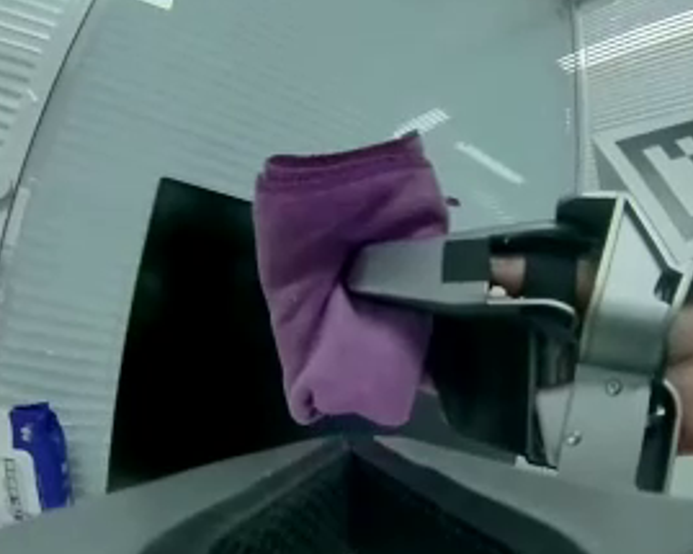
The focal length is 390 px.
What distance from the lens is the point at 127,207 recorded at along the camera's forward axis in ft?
1.594

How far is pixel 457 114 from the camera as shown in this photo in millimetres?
823

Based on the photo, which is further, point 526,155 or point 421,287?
point 526,155

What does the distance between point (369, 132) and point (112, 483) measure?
658mm

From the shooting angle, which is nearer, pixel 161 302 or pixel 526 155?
pixel 161 302

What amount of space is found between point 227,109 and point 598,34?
139.9 centimetres

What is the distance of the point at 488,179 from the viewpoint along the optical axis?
87.2cm

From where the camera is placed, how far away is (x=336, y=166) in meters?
0.166

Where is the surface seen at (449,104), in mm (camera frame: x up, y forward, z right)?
(390, 810, 232)

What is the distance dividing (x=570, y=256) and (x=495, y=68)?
996mm

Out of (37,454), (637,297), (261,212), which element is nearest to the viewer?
(637,297)

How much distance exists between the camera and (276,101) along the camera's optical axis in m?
0.600

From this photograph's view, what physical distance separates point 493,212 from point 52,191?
0.860m

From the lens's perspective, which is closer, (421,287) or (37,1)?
(421,287)

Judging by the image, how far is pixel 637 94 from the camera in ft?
3.221

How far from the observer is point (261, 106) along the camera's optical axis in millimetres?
586

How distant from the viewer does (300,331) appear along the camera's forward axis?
0.192 metres

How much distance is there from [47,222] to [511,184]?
960 mm

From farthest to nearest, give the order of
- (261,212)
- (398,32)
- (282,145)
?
(398,32) > (282,145) > (261,212)

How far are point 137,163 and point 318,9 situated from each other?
0.445 m

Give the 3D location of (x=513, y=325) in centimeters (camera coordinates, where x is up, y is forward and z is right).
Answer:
(-2.1, 15.7, 7.1)

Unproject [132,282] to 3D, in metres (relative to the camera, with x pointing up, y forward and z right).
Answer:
(-0.009, 0.488, -0.288)

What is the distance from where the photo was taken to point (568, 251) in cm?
14.0
